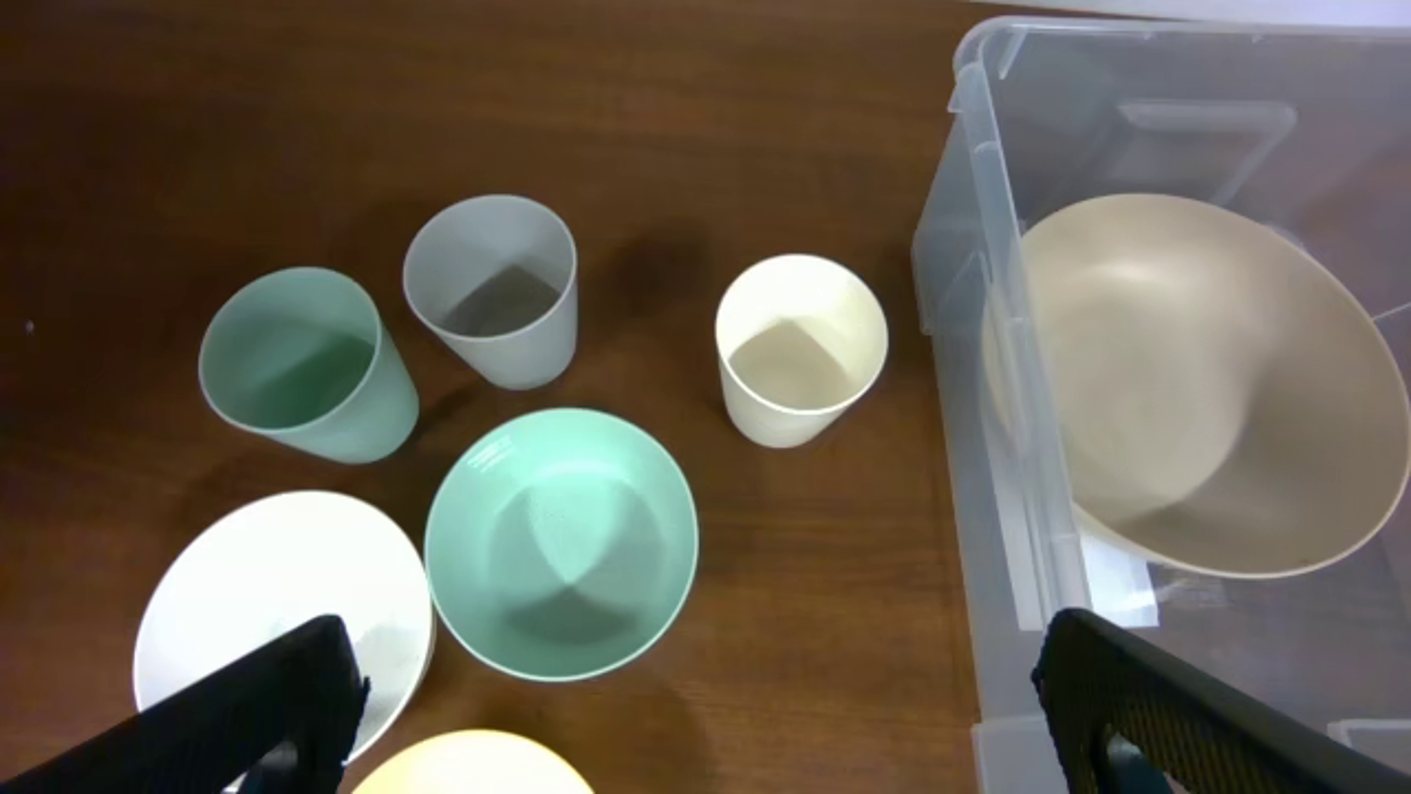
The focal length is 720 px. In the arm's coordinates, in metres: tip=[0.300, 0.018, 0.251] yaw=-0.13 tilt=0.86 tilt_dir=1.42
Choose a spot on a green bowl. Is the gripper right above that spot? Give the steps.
Green bowl: pixel (563, 541)
Going straight down, the gripper lands at: (687, 692)
Error right in the picture ≈ -0.064 m
Error up in the picture ≈ 0.070 m
Picture right, in the arm's axes = (cos(yaw), sin(yaw)) = (cos(-0.13), sin(-0.13)) = (0.992, -0.130)
Picture up, in the arm's axes = (-sin(yaw), cos(yaw)) = (0.130, 0.992)
Move = error right * picture right + error up * picture up = -0.064 * (0.992, -0.130) + 0.070 * (0.130, 0.992) = (-0.054, 0.078) m
New position = tip + move = (0.300, 0.018) + (-0.054, 0.078) = (0.246, 0.096) m
Length of the move = sqrt((-0.054)^2 + 0.078^2) = 0.095 m
Lined up (within 0.02 m)? 0.095 >= 0.02, so no
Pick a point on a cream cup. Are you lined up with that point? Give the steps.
Cream cup: pixel (799, 347)
Going straight down, the gripper lands at: (687, 692)
Error right in the picture ≈ 0.056 m
Error up in the picture ≈ 0.173 m
Picture right, in the arm's axes = (cos(yaw), sin(yaw)) = (cos(-0.13), sin(-0.13)) = (0.992, -0.130)
Picture up, in the arm's axes = (-sin(yaw), cos(yaw)) = (0.130, 0.992)
Move = error right * picture right + error up * picture up = 0.056 * (0.992, -0.130) + 0.173 * (0.130, 0.992) = (0.078, 0.164) m
New position = tip + move = (0.300, 0.018) + (0.078, 0.164) = (0.378, 0.182) m
Length of the move = sqrt(0.078^2 + 0.164^2) = 0.182 m
Lined up (within 0.02 m)? 0.182 >= 0.02, so no
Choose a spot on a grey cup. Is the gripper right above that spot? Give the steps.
Grey cup: pixel (490, 290)
Going straight down, the gripper lands at: (687, 692)
Error right in the picture ≈ -0.111 m
Error up in the picture ≈ 0.199 m
Picture right, in the arm's axes = (cos(yaw), sin(yaw)) = (cos(-0.13), sin(-0.13)) = (0.992, -0.130)
Picture up, in the arm's axes = (-sin(yaw), cos(yaw)) = (0.130, 0.992)
Move = error right * picture right + error up * picture up = -0.111 * (0.992, -0.130) + 0.199 * (0.130, 0.992) = (-0.084, 0.212) m
New position = tip + move = (0.300, 0.018) + (-0.084, 0.212) = (0.216, 0.230) m
Length of the move = sqrt((-0.084)^2 + 0.212^2) = 0.228 m
Lined up (within 0.02 m)? 0.228 >= 0.02, so no
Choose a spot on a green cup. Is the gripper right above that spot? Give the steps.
Green cup: pixel (305, 365)
Going straight down, the gripper lands at: (687, 692)
Error right in the picture ≈ -0.197 m
Error up in the picture ≈ 0.151 m
Picture right, in the arm's axes = (cos(yaw), sin(yaw)) = (cos(-0.13), sin(-0.13)) = (0.992, -0.130)
Picture up, in the arm's axes = (-sin(yaw), cos(yaw)) = (0.130, 0.992)
Move = error right * picture right + error up * picture up = -0.197 * (0.992, -0.130) + 0.151 * (0.130, 0.992) = (-0.176, 0.175) m
New position = tip + move = (0.300, 0.018) + (-0.176, 0.175) = (0.124, 0.193) m
Length of the move = sqrt((-0.176)^2 + 0.175^2) = 0.248 m
Lined up (within 0.02 m)? 0.248 >= 0.02, so no
